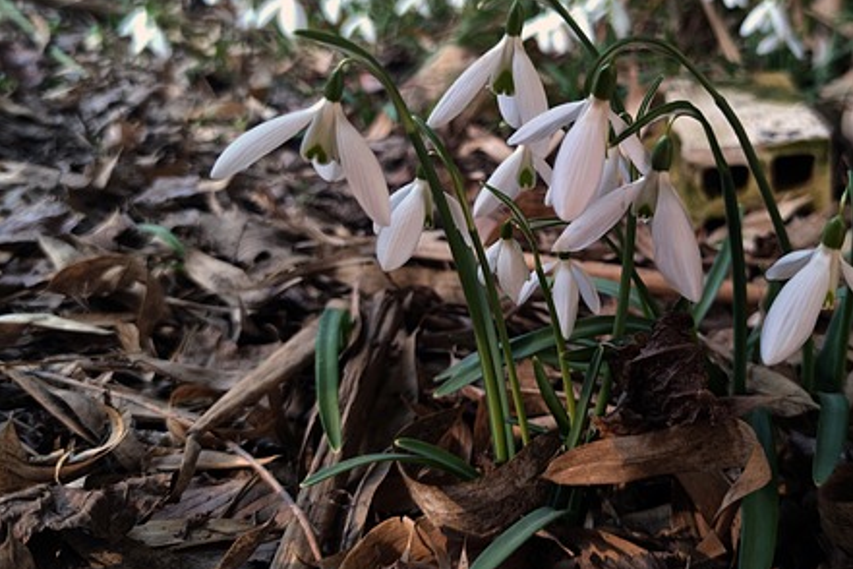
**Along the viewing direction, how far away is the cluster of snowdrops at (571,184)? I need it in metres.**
Somewhere near 0.282 m.

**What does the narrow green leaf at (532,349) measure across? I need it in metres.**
Best guess: 0.006 m.

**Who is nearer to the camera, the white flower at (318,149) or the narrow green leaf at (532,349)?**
The nearer one is the white flower.

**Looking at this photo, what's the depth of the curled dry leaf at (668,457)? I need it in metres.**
Estimated at 0.318 m.

